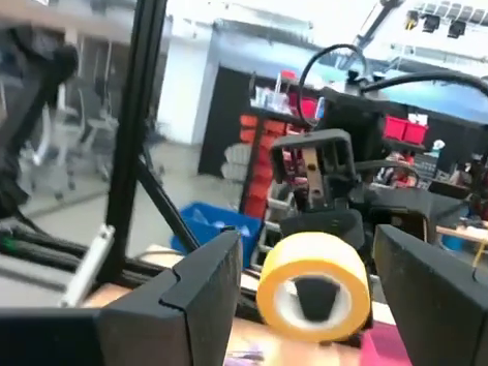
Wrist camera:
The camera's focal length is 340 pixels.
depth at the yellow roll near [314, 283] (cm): 20
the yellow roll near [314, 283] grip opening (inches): 2
